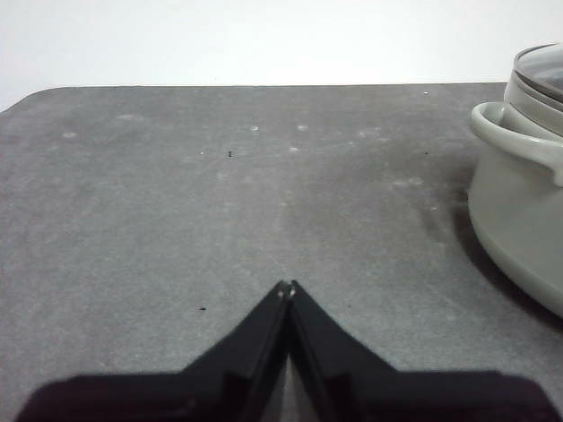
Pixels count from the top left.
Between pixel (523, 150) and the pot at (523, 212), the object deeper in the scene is the pot at (523, 212).
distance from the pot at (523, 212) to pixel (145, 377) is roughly 26.2 cm
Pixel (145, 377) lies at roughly 5.7 cm from the camera.
